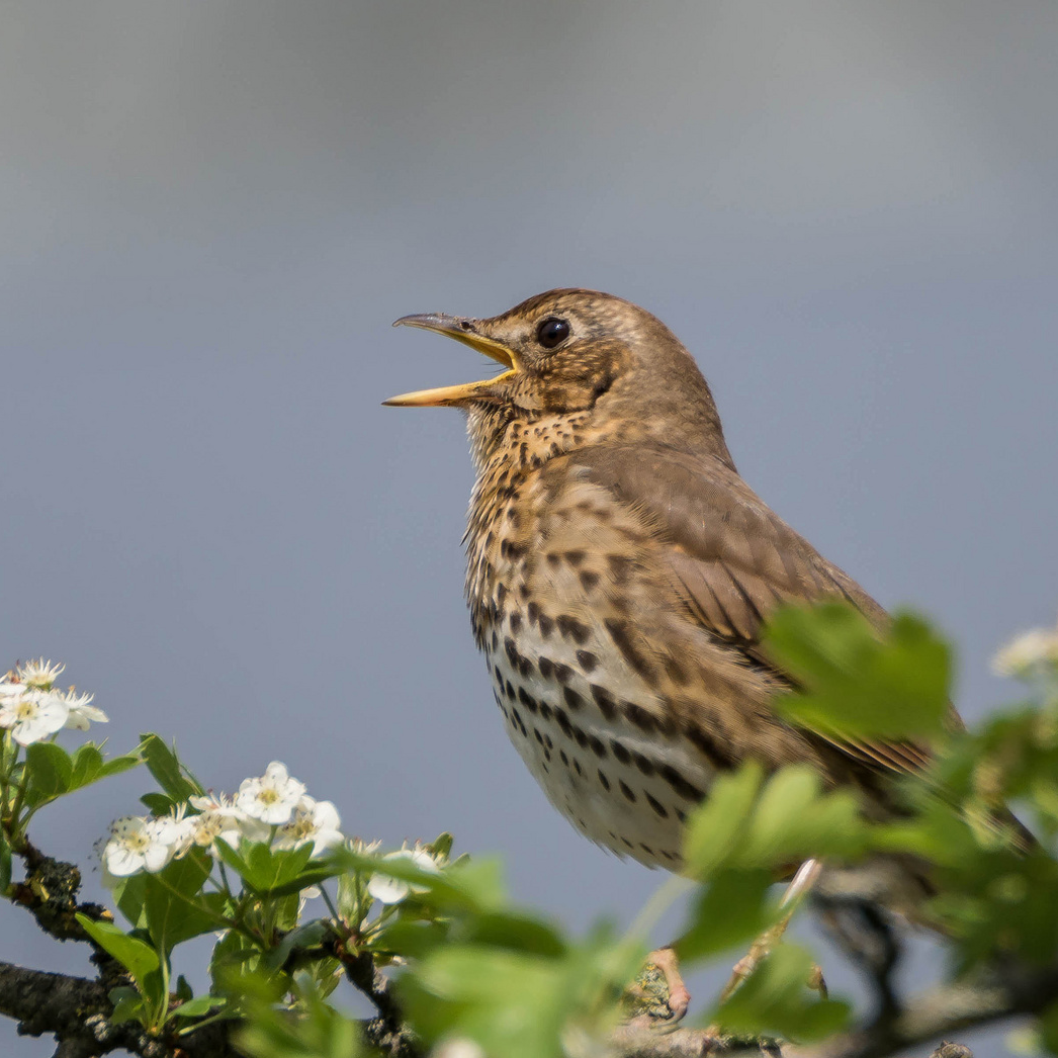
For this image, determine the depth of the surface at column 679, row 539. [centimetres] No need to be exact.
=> 40
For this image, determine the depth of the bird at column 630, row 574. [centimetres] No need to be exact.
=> 39
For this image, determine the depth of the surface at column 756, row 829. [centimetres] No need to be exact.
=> 20
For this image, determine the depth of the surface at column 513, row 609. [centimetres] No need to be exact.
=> 40
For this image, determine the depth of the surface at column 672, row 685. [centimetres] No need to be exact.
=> 38
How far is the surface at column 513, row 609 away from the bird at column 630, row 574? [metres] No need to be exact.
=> 0.02
